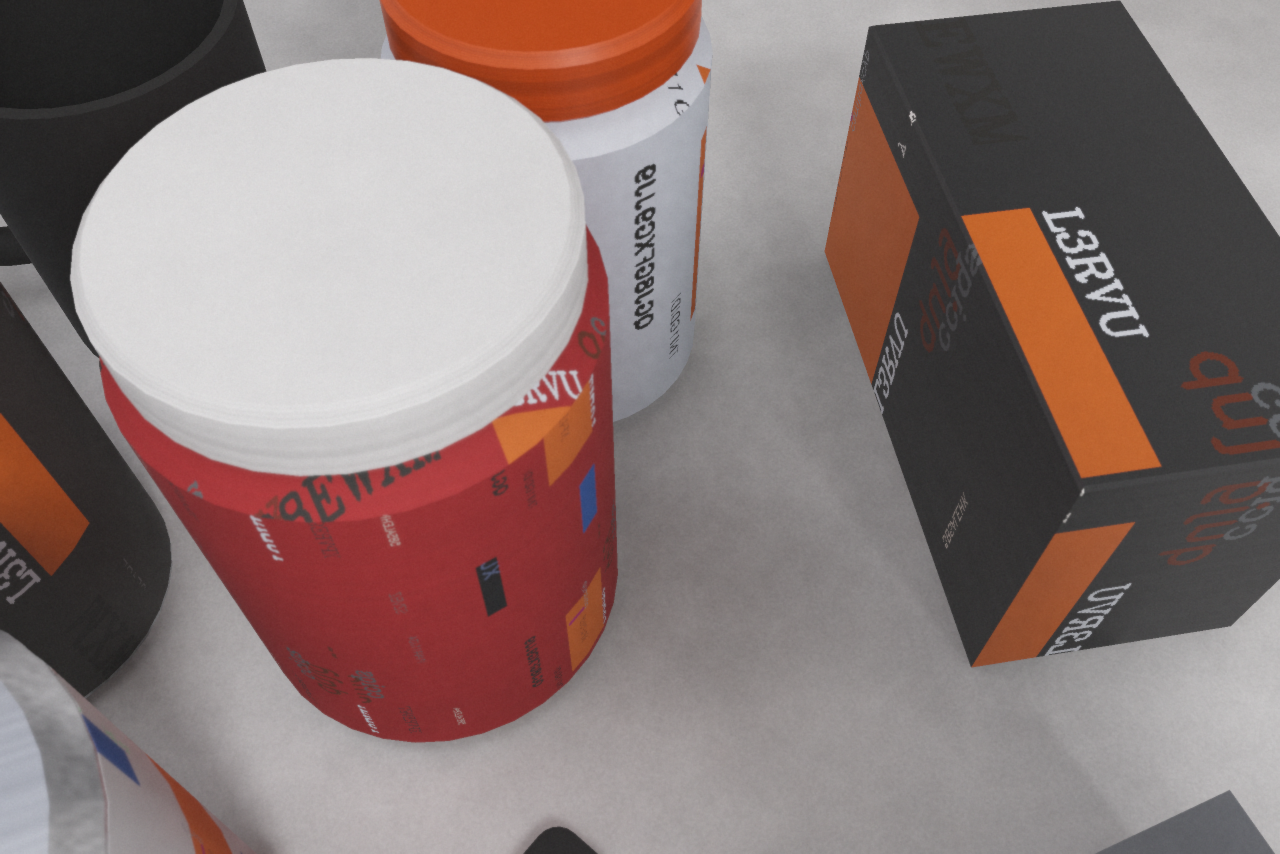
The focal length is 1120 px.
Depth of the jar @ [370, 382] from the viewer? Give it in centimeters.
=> That's 14.0 cm.
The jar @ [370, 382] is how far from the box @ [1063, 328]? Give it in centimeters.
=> Roughly 12.5 cm.
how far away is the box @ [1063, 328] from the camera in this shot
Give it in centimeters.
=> Looks like 19.9 cm.
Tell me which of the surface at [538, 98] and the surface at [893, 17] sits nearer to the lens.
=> That's the surface at [538, 98].
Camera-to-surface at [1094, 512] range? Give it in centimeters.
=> Maybe 18.7 cm.
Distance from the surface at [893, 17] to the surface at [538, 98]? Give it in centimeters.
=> Somewhere around 22.1 cm.
